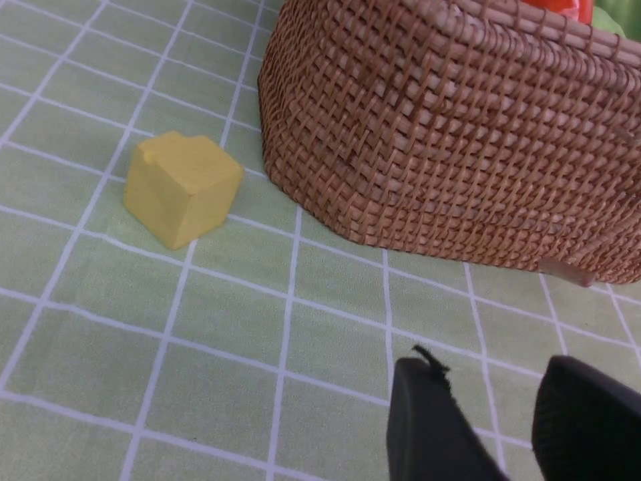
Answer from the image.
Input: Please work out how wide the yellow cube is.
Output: 5.2 cm
